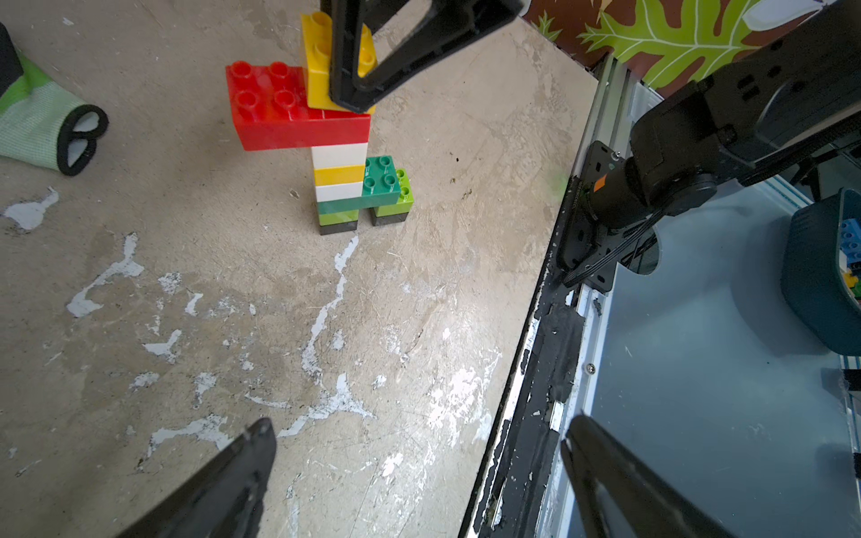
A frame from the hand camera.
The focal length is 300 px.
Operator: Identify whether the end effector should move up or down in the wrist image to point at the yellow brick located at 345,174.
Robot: Up
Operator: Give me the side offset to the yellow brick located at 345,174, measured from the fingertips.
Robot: Left: 5.1 centimeters
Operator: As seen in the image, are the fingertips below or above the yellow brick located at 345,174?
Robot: Below
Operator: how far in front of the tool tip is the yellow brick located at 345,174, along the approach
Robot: 13.1 centimeters
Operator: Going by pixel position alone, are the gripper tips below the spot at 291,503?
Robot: No
